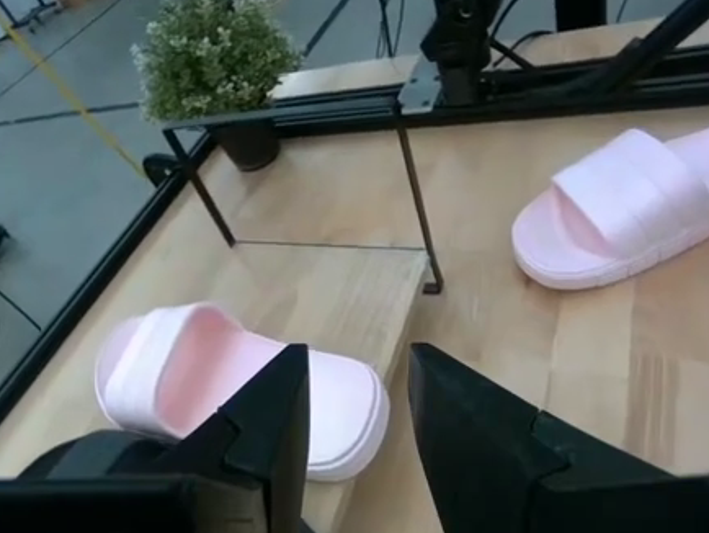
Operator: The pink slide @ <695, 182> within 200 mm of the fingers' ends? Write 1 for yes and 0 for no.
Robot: 0
